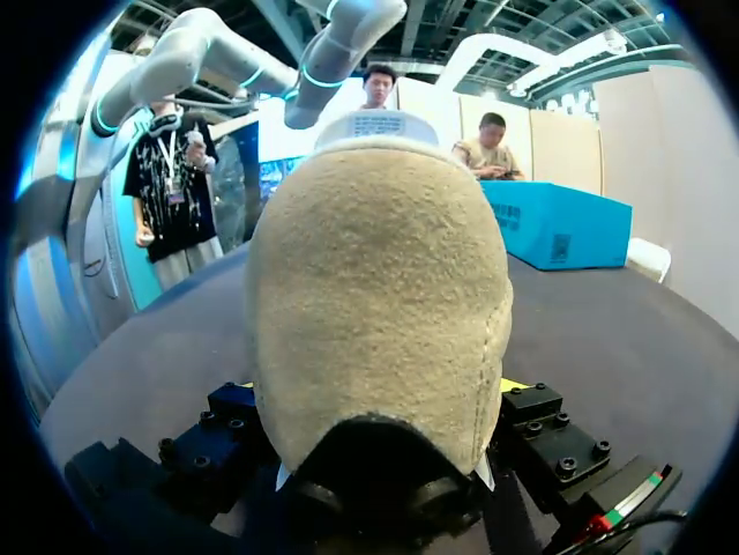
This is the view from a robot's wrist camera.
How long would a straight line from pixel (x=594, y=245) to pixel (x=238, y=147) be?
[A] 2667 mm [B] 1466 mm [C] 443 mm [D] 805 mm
A
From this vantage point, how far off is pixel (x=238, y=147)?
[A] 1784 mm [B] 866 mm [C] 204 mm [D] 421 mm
A
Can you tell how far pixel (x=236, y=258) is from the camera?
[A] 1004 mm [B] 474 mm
B
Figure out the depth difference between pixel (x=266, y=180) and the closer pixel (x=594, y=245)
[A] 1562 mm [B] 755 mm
A
